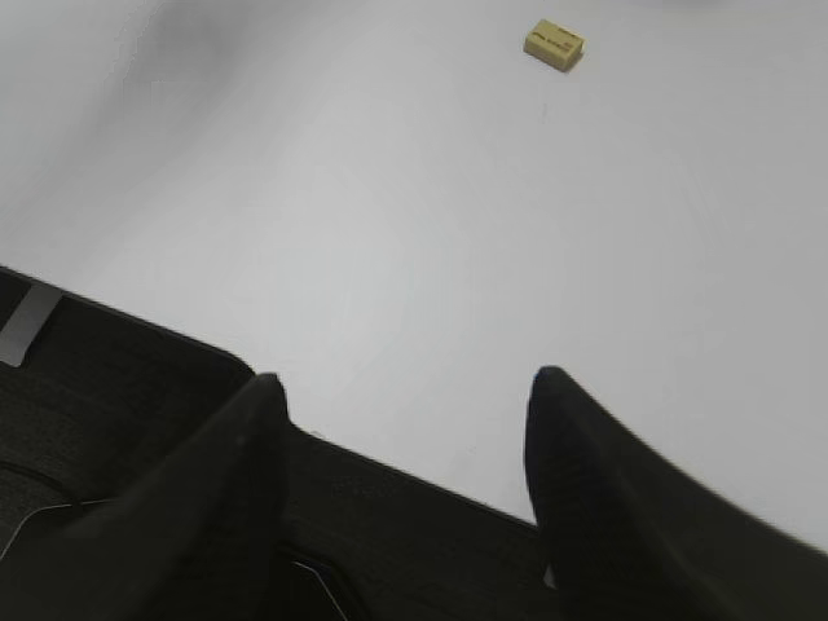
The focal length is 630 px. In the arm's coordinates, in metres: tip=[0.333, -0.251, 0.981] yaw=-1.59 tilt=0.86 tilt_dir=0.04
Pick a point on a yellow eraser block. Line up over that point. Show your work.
Yellow eraser block: pixel (550, 44)
Where the gripper would land: (441, 557)
Error right in the image ≈ 0.081 m
Error up in the image ≈ 0.274 m
Image right, in the arm's axes = (cos(yaw), sin(yaw)) = (cos(-1.59), sin(-1.59)) = (-0.019, -1.000)
Image up, in the arm's axes = (-sin(yaw), cos(yaw)) = (1.000, -0.019)
Move = error right × image right + error up × image up = 0.081 × (-0.019, -1.000) + 0.274 × (1.000, -0.019) = (0.272, -0.086) m
Target = tip + move = (0.333, -0.251) + (0.272, -0.086) = (0.605, -0.337) m
Length of the move = √(0.272² + (-0.086)²) = 0.285 m
Lined up before the move (within 0.02 m)? 0.285 ≥ 0.02, so no
